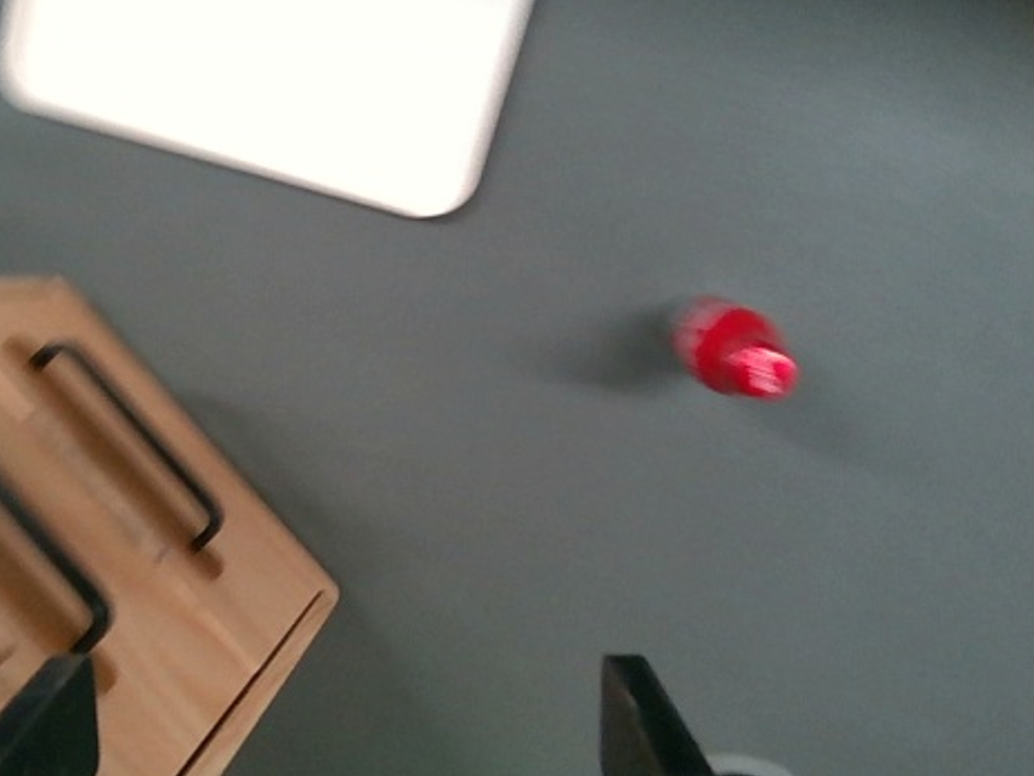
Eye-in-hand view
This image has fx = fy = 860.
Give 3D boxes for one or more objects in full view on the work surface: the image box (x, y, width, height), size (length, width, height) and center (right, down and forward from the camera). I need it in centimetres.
- red bottle: [673, 297, 125, 102]; [4.8, 4.3, 16.2]; [12.7, -2.9, 55.1] cm

